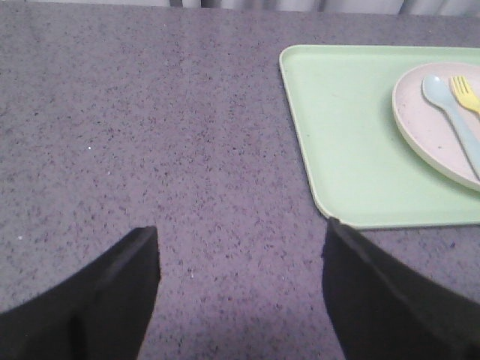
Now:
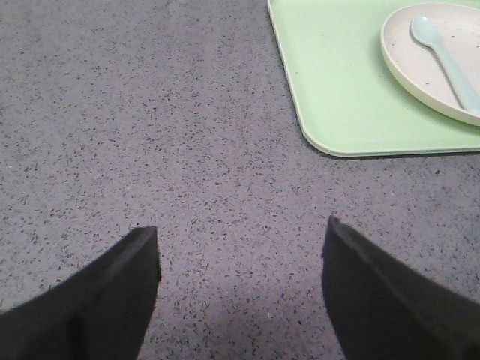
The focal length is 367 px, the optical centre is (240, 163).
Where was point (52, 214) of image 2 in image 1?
hidden
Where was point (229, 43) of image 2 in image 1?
[241, 103]
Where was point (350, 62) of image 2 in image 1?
[361, 123]
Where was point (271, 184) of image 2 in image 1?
[282, 257]
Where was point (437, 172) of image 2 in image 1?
[452, 244]
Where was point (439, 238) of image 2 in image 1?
hidden
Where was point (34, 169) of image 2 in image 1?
[46, 241]
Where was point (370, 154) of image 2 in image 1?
[383, 227]
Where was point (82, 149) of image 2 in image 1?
[94, 218]
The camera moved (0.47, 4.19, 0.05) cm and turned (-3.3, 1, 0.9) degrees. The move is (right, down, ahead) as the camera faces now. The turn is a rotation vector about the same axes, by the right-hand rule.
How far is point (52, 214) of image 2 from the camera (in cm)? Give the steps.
Same point in image 1: hidden, so can't triangulate
Estimated depth ≈ 27.0 cm
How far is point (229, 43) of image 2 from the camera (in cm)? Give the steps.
Same point in image 1: (241, 103)
Lens distortion: small
With the camera's turn undone = (241, 103) rotated by (3.3, -1, -0.9) degrees = (233, 81)
Disparity in y = 81 - 43 = 38 px
Pixels from centre = 81 - 163 = -82 px
Depth = (focal length · move down - pixels from centre · move ahead) / disparity = (367 · 4.19 - (-82) · 0.05) / 38 = (1537.73 - (-4.1)) / 38 = 1541.83 / 38 = 40.6 cm
